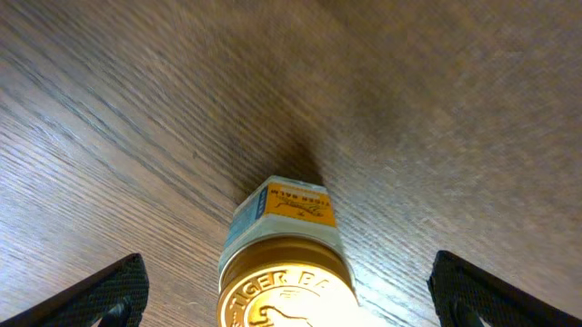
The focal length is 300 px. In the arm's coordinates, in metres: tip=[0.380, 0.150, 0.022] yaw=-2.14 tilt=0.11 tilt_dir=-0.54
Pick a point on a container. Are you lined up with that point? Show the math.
Container: at (285, 284)
Spot straight below the gripper: (288, 268)
Offset right in the picture ≈ -0.001 m
Offset up in the picture ≈ 0.009 m, ignoring height (the point only appears below the landing spot because of the viewpoint)
Picture right, in the arm's axes = (cos(yaw), sin(yaw)) = (cos(-2.14), sin(-2.14)) = (-0.539, -0.842)
Picture up, in the arm's axes = (-sin(yaw), cos(yaw)) = (0.842, -0.539)
Move = offset right · picture right + offset up · picture up = -0.001 · (-0.539, -0.842) + 0.009 · (0.842, -0.539) = (0.008, -0.004) m
Target = tip + move = (0.380, 0.150) + (0.008, -0.004) = (0.388, 0.146) m
Distance to move = √(0.008² + (-0.004)²) = 0.009 m
Lined up (within 0.02 m)? 0.009 < 0.02, so yes
